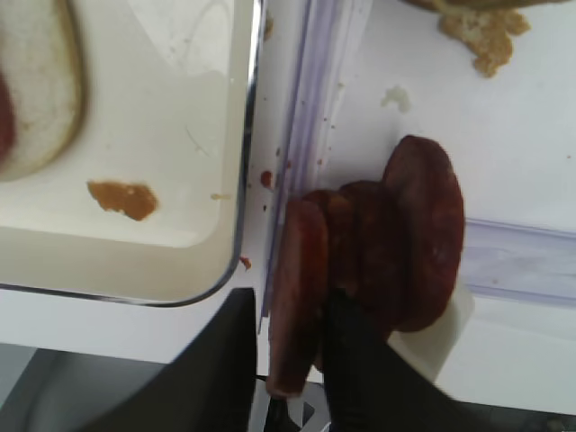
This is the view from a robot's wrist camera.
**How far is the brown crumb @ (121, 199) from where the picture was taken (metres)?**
Approximately 0.170 m

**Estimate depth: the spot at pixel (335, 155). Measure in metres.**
Approximately 0.162 m

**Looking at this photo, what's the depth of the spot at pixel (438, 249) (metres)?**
Approximately 0.116 m

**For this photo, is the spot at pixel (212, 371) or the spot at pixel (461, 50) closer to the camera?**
The spot at pixel (212, 371)

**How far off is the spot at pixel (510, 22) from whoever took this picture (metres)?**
Approximately 0.138 m

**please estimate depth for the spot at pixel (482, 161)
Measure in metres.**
Approximately 0.161 m

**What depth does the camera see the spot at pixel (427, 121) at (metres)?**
Approximately 0.155 m

